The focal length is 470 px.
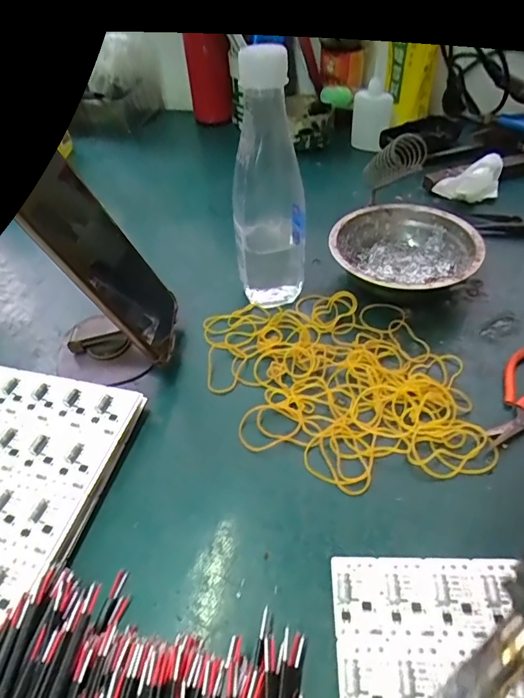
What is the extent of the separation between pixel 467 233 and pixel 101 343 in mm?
320

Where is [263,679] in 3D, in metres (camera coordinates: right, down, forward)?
(0.001, 0.152, 0.213)

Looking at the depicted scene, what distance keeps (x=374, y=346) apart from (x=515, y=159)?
0.853ft

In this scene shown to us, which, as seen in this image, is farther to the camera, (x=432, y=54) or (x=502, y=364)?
(x=432, y=54)

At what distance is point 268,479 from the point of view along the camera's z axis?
297 millimetres

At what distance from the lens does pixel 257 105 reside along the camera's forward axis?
0.312 metres

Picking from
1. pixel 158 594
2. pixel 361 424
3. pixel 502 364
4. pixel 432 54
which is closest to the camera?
pixel 158 594

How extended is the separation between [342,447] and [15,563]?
0.665ft

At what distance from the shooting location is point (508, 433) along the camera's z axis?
1.000 ft

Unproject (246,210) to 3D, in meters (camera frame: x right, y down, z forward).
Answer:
(-0.012, -0.107, 0.359)

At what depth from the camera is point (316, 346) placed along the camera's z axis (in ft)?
1.202

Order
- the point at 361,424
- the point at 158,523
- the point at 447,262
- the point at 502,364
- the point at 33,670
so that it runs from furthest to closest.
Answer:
the point at 447,262
the point at 502,364
the point at 361,424
the point at 158,523
the point at 33,670

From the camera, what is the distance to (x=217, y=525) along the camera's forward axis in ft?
0.917

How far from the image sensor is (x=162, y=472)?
1.015 ft

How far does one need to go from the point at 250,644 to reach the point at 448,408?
0.639 ft

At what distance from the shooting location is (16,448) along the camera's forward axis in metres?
0.302

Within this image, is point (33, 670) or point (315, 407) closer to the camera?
point (33, 670)

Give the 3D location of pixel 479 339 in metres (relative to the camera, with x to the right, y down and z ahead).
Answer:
(0.172, -0.007, 0.367)

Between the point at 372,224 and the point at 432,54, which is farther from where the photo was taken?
the point at 432,54

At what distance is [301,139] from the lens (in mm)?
589

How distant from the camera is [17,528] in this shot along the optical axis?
0.871 feet

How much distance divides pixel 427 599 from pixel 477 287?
0.862ft

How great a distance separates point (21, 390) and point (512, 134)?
0.512m
